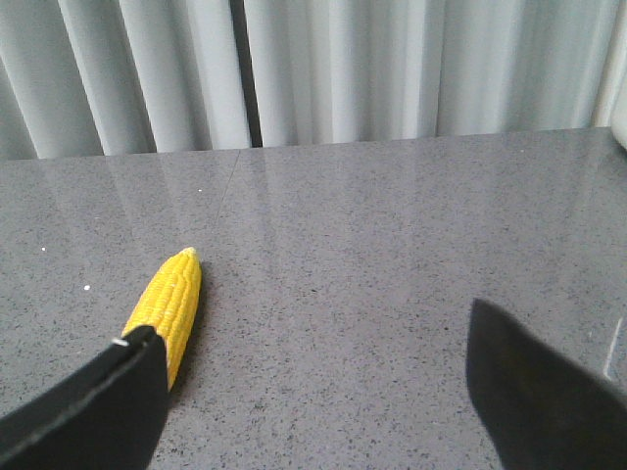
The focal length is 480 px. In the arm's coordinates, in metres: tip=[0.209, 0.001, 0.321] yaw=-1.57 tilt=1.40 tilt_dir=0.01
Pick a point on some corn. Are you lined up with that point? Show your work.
Corn: pixel (171, 300)
Spot straight below the gripper: below the image
Error right in the image: about -0.135 m
Error up in the image: about 0.226 m
Image right, in the arm's axes = (cos(yaw), sin(yaw)) = (cos(-1.57), sin(-1.57)) = (0.001, -1.000)
Image up, in the arm's axes = (-sin(yaw), cos(yaw)) = (1.000, 0.001)
Move = error right * image right + error up * image up = -0.135 * (0.001, -1.000) + 0.226 * (1.000, 0.001) = (0.226, 0.135) m
Target = tip + move = (0.209, 0.001) + (0.226, 0.135) = (0.435, 0.136) m
Distance to move = sqrt(0.226^2 + 0.135^2) = 0.263 m
Lined up (within 0.02 m)? 0.263 >= 0.02, so no
